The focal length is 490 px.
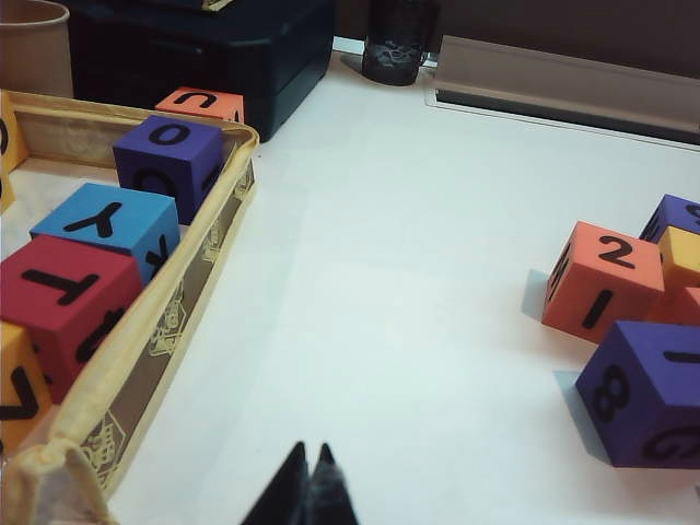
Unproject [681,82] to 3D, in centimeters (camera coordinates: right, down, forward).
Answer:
(42.2, -23.7, 65.1)

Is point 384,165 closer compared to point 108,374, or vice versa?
point 108,374

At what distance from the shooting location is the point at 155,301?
21.5 centimetres

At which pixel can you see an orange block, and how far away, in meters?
(601, 282), 0.281 meters

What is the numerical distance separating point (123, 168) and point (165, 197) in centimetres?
7.0

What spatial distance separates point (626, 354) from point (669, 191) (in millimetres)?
338

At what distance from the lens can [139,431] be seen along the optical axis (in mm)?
213

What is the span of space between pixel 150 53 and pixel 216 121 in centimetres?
9.9

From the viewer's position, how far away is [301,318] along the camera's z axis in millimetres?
286

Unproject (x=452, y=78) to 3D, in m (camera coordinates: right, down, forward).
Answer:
(0.124, -0.247, 0.663)

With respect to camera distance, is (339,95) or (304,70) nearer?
(304,70)

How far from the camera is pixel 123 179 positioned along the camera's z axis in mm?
322

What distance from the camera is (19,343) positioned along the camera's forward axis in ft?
0.624

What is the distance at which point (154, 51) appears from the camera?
0.395 metres

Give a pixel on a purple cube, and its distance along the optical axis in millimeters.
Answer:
[645,392], 219 millimeters

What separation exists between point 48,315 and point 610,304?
28.1cm

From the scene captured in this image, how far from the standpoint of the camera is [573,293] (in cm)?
29.2

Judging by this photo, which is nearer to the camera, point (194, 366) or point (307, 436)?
point (307, 436)

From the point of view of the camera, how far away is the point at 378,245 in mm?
354
